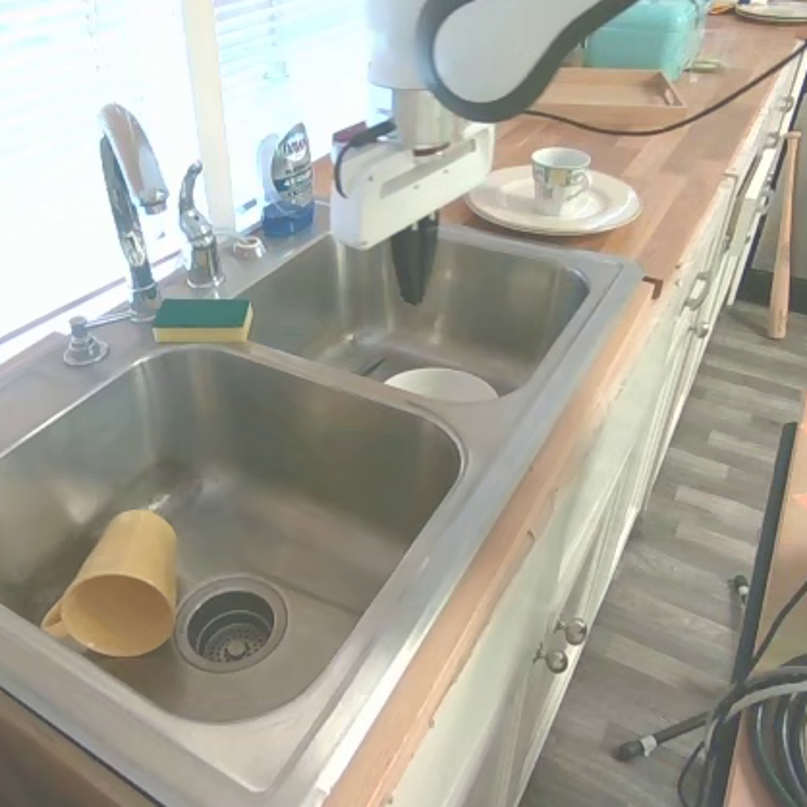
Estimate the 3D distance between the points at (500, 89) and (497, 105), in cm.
1.2
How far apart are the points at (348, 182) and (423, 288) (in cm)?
17.4
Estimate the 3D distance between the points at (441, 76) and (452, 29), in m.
0.031
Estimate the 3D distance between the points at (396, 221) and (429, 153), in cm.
6.5
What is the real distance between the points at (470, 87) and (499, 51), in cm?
3.0
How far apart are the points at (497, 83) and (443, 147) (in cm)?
16.7
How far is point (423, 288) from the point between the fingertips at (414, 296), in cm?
1.6
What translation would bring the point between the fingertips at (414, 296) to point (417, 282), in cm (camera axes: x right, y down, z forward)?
0.2, -1.2, -2.3
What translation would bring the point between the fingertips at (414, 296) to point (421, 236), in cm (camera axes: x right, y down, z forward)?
0.3, -5.4, -4.8
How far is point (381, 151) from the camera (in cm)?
65.1
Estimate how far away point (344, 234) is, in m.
0.666
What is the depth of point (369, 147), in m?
0.646
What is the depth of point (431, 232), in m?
0.748
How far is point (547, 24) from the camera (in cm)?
48.6
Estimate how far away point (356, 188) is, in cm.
63.7
